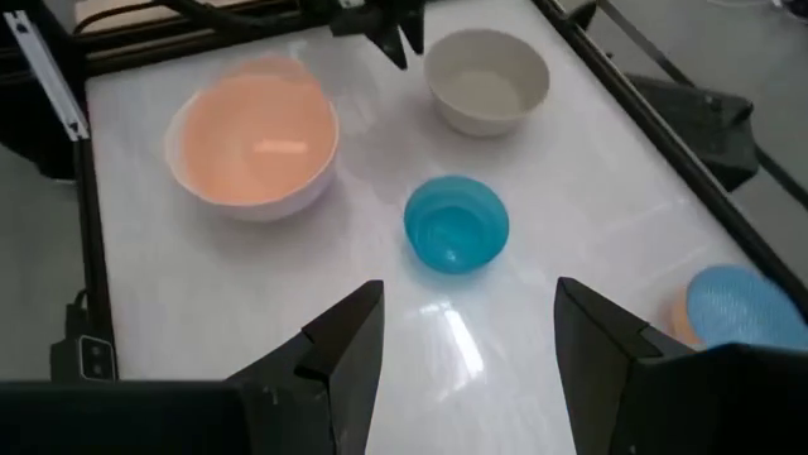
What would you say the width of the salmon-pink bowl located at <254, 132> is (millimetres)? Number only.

186

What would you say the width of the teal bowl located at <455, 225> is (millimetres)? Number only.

123

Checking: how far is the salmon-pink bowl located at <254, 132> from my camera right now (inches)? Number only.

19.8

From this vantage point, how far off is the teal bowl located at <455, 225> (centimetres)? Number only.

51.6

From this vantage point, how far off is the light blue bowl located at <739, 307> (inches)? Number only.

17.1

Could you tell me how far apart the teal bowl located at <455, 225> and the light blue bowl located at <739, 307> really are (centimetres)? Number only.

31.9

